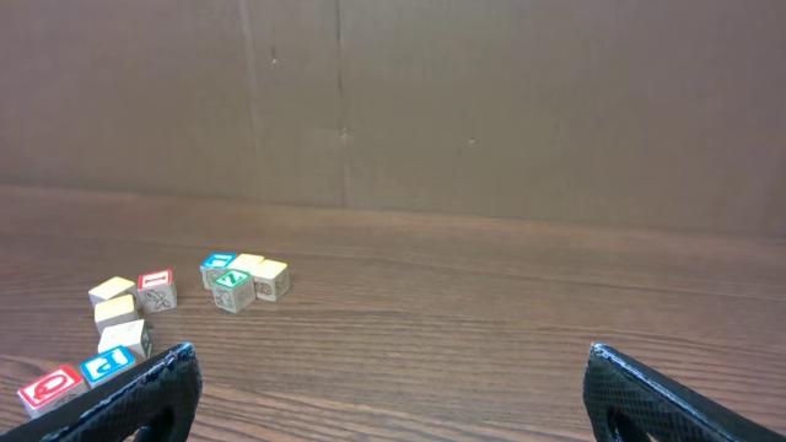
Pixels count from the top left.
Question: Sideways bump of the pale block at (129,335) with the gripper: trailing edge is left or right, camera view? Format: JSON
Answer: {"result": "right"}

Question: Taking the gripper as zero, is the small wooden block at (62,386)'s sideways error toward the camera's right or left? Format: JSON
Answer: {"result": "left"}

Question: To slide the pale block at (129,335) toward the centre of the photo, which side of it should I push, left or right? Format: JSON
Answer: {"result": "left"}

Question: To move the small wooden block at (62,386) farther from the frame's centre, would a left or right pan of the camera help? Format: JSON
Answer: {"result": "right"}

